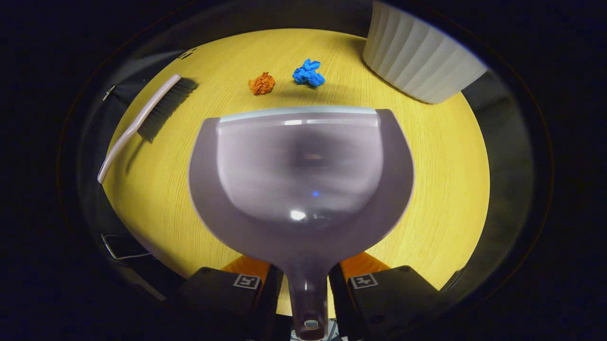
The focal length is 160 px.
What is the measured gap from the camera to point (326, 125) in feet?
0.526

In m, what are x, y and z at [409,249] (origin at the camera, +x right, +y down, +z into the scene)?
(0.134, 0.109, 0.137)

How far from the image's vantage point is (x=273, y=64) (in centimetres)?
19.0

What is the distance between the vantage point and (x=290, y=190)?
0.150 metres

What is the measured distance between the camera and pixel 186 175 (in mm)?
154

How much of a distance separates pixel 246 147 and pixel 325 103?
11.6 centimetres

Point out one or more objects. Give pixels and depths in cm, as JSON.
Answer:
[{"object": "dustpan", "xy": [301, 179], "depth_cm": 15.2}]

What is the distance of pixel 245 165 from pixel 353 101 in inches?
6.58

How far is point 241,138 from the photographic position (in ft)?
0.524

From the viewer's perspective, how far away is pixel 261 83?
0.529 ft

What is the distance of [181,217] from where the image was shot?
143 mm

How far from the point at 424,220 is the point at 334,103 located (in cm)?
21.5

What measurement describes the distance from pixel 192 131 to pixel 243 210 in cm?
14.8

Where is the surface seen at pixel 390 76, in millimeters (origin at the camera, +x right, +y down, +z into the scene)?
(139, -180, 168)

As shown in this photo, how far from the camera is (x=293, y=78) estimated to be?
0.183 m
